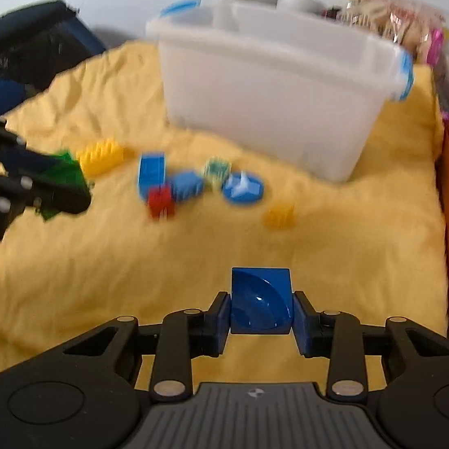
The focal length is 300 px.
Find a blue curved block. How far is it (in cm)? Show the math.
Location: (260, 301)
Edge pixels: (262, 268), (262, 334)
Size in the image = 334 − 268 = 66 px
Actual size ≈ 3.1 cm
Distance = focal length × actual size / size in the image = 300 × 3.1 / 66 = 14.1 cm
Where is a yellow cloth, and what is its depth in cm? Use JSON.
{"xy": [346, 248], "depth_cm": 24.7}
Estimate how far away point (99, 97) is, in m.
0.371
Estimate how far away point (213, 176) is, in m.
0.274
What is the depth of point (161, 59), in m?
0.281
